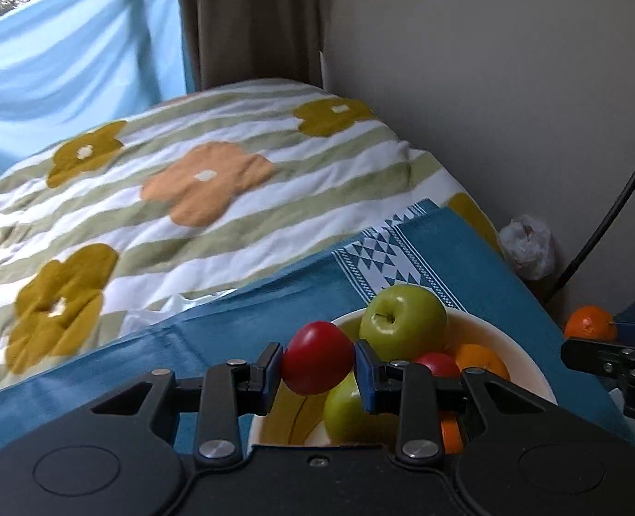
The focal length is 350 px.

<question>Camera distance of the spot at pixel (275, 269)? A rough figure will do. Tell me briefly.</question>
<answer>Approximately 545 mm.</answer>
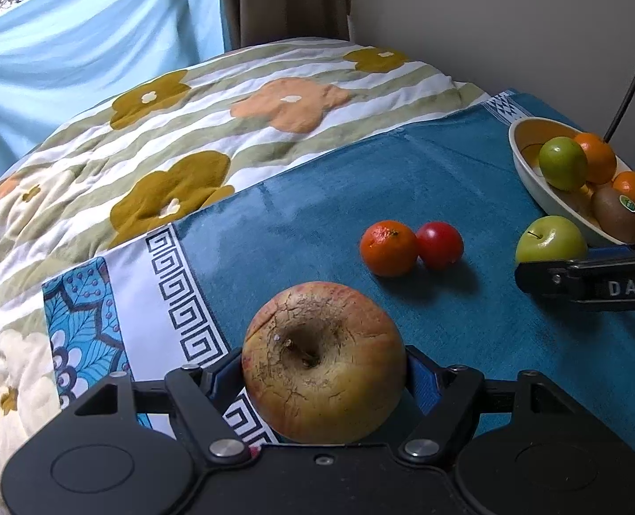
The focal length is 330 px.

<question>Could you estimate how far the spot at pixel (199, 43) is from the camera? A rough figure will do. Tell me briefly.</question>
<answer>Somewhere near 1153 mm.</answer>
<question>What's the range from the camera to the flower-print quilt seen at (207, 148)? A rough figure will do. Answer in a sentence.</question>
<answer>That's 621 mm.</answer>
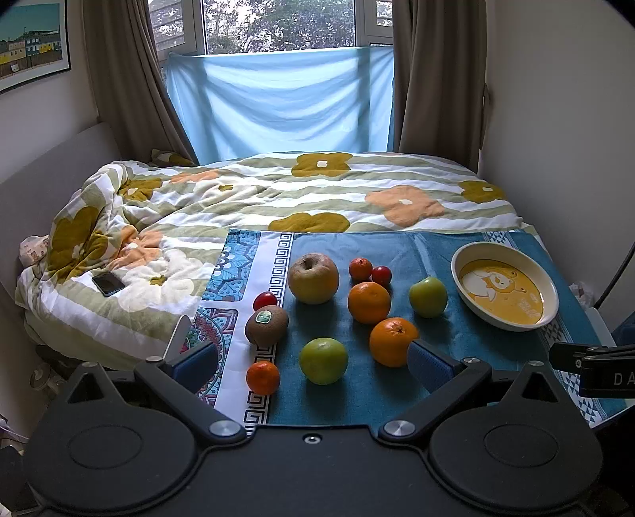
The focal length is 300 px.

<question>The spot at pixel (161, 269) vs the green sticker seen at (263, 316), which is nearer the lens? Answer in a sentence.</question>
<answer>The green sticker seen at (263, 316) is closer to the camera.</answer>
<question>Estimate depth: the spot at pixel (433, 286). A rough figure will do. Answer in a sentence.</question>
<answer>Its depth is about 373 mm.</answer>
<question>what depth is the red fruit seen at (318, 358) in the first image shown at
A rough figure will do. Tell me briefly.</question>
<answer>Estimated at 131 mm.</answer>
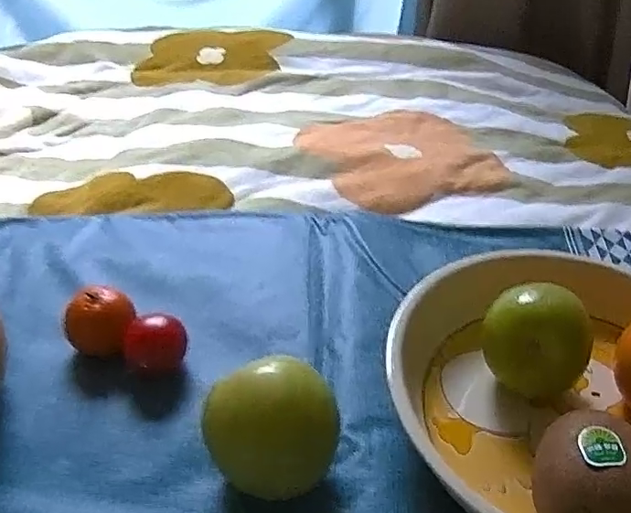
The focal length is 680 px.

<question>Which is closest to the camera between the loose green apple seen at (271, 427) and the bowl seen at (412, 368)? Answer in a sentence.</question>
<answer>The closer one is the loose green apple.</answer>
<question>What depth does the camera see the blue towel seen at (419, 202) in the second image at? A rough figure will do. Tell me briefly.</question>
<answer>251 mm.</answer>
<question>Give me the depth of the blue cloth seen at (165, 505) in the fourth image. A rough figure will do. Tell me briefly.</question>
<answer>Roughly 256 mm.</answer>
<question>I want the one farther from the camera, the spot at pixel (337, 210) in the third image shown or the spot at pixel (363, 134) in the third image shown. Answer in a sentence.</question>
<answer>It's the spot at pixel (363, 134) in the third image shown.</answer>
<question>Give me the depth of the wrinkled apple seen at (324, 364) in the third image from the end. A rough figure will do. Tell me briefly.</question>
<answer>Around 113 mm.</answer>
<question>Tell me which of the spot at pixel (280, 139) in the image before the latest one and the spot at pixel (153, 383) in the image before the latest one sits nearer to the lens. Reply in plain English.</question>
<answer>The spot at pixel (153, 383) in the image before the latest one, it seems.</answer>
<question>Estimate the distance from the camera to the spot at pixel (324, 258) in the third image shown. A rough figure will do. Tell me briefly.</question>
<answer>About 404 mm.</answer>
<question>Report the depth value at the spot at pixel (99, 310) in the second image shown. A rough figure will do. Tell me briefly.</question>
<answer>Roughly 199 mm.</answer>
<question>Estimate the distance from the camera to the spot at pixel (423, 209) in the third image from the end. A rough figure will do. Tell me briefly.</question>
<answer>Estimated at 246 mm.</answer>
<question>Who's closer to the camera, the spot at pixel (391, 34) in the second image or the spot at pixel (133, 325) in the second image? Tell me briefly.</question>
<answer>Closer: the spot at pixel (133, 325) in the second image</answer>
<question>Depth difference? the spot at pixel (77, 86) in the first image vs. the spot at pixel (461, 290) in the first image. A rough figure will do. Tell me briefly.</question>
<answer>By about 684 mm.</answer>
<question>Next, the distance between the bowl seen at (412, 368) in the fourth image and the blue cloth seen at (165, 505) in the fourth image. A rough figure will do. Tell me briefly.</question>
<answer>Just about 123 mm.</answer>
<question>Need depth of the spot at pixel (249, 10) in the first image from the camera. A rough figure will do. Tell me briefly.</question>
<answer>Maybe 992 mm.</answer>
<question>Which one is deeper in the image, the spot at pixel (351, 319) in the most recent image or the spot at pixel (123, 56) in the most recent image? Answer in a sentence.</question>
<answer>The spot at pixel (123, 56) in the most recent image is farther.</answer>
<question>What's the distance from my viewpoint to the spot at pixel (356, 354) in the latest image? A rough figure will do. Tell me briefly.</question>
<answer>Estimated at 334 mm.</answer>
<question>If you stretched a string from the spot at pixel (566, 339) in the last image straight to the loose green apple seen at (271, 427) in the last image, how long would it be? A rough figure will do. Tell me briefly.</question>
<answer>Best guess: 136 mm.</answer>
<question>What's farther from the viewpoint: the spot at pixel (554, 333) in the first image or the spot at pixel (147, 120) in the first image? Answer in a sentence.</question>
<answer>I think the spot at pixel (147, 120) in the first image.</answer>
